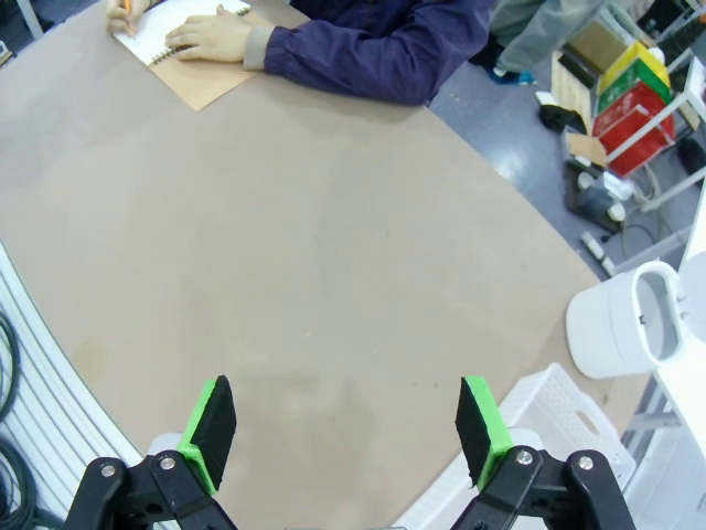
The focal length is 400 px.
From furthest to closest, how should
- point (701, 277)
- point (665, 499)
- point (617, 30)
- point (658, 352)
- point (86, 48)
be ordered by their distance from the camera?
point (617, 30)
point (665, 499)
point (86, 48)
point (658, 352)
point (701, 277)

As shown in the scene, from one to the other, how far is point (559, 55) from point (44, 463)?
111.37 inches

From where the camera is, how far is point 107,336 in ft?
1.295

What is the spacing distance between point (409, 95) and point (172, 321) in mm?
430

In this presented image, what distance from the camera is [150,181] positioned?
1.498ft

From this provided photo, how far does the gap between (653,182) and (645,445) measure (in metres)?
1.462

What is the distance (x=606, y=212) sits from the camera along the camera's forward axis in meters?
1.659

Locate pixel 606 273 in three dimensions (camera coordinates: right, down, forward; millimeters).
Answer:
(1169, -10, 1613)

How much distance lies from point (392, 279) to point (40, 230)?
465 mm

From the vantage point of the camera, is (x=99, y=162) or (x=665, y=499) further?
(x=665, y=499)

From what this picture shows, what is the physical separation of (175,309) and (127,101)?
0.326 meters

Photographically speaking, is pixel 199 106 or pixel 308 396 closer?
pixel 308 396

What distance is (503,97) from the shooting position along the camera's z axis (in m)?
1.807

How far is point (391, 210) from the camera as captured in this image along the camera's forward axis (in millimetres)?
505

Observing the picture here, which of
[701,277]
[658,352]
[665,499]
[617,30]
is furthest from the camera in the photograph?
[617,30]

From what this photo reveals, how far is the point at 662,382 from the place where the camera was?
536 millimetres

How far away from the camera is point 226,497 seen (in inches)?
14.65

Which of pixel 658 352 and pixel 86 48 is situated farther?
pixel 86 48

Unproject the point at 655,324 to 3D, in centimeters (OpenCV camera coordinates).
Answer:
(42.8, 6.9, 45.5)

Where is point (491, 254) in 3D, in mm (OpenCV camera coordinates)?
(183, -28, 516)

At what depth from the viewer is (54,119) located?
0.453 meters

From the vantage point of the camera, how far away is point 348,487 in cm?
39.9

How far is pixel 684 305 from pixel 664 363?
9.5cm
